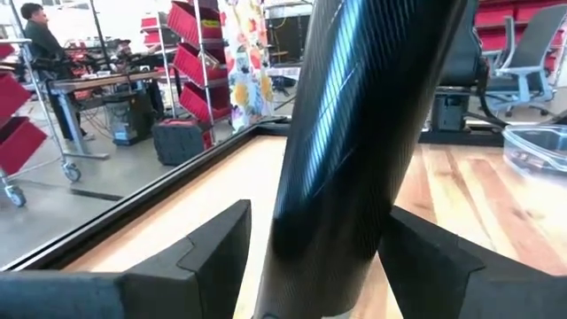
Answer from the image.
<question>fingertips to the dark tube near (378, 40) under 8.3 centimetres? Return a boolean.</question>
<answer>True</answer>
